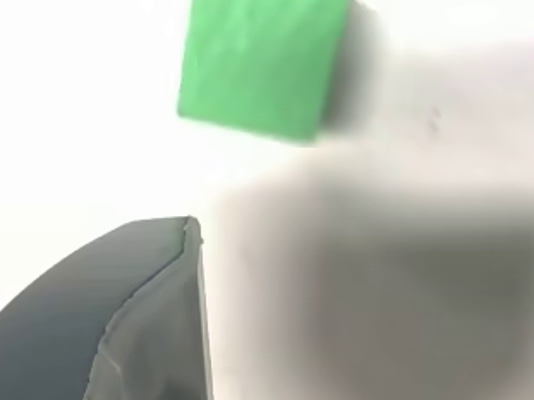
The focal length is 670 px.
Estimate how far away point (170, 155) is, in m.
0.231
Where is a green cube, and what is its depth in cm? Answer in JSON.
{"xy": [263, 54], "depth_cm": 17.3}
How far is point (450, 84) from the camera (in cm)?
20.4
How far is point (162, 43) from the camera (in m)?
0.216
